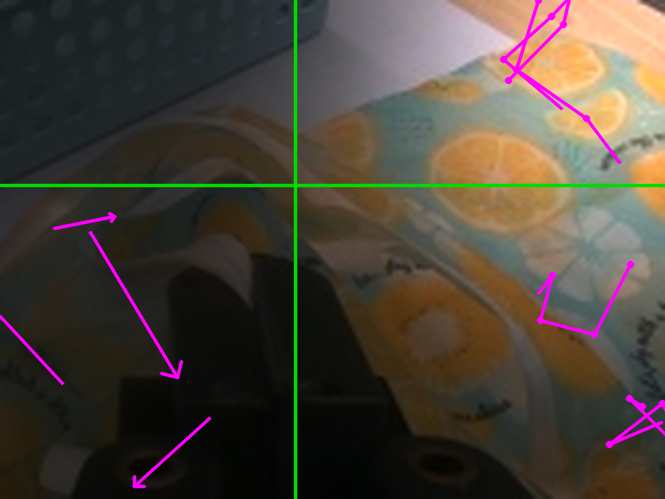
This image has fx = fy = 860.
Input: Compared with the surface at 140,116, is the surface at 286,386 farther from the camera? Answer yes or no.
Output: no
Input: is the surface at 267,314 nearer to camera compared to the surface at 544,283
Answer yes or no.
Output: yes
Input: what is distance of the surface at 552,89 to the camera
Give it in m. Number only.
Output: 0.371
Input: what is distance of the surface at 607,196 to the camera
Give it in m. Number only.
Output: 0.336
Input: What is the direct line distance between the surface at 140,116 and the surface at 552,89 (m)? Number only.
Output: 0.167
